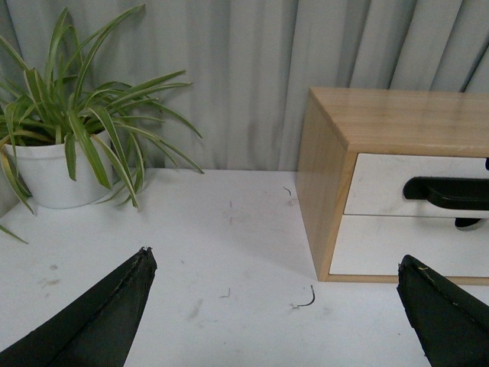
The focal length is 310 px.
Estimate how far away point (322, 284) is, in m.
0.414
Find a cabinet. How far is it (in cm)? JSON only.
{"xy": [328, 169], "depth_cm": 38.2}
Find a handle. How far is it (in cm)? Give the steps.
Location: (451, 192)
Endpoints: (445, 208), (446, 178)
Size in pixels = √((446 − 445)² + (208 − 178)²) = 30 px
Actual size ≈ 3.4 cm
Distance = focal length × actual size ÷ size in pixels = 310 × 3.4 ÷ 30 = 35.1 cm
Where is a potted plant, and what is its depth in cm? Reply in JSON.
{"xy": [53, 164], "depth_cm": 47.1}
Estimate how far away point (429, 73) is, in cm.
53.9
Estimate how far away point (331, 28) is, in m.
0.504
